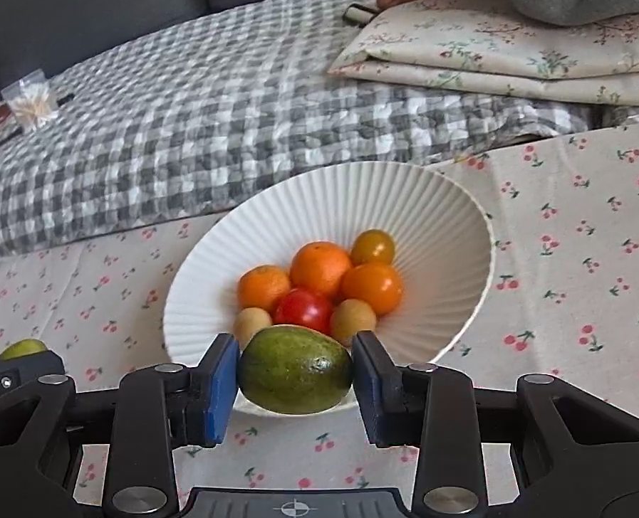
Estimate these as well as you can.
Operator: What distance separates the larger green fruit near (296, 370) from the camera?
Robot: approximately 129mm
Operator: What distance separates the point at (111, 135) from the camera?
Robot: approximately 544mm
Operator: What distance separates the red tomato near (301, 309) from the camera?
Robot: approximately 315mm
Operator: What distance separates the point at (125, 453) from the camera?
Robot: approximately 68mm
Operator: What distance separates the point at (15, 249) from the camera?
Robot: approximately 557mm
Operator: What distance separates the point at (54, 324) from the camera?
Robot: approximately 444mm
